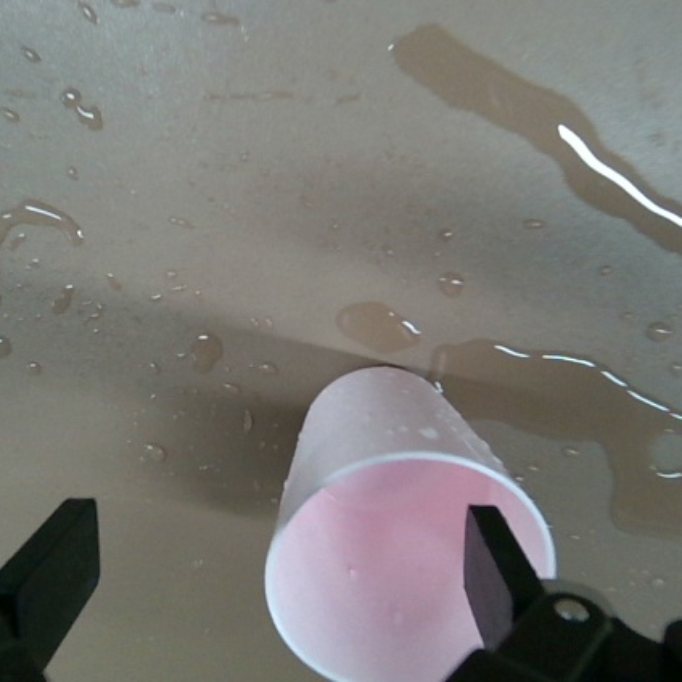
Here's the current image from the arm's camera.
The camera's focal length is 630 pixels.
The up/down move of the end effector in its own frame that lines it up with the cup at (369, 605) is 4 cm down.
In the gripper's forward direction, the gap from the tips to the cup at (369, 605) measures 3 cm.
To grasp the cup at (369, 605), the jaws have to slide right.
